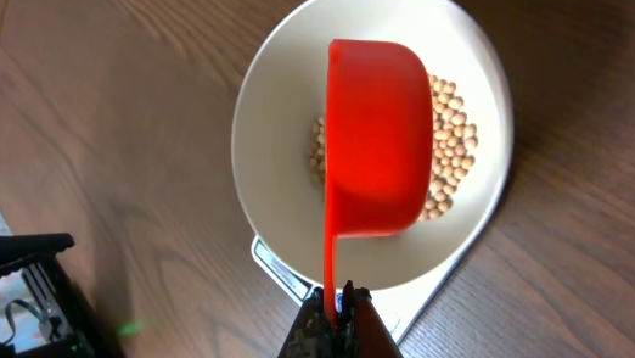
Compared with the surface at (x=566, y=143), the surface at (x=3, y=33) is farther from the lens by 46.0 centimeters.
